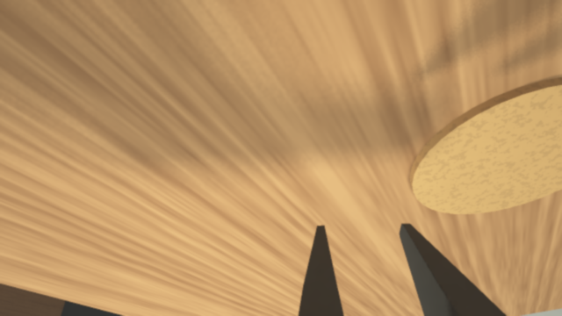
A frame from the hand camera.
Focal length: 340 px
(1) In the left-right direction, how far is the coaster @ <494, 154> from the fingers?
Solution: Roughly 7.0 centimeters to the right for the coaster @ <494, 154>.
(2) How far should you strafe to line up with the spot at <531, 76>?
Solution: It comes to 6.6 centimeters to the right.
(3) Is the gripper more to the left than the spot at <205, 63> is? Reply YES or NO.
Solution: NO
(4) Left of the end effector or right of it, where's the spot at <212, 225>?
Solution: From what I can see, left.
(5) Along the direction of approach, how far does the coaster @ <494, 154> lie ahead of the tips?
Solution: Roughly 5.0 centimeters ahead of the tips.
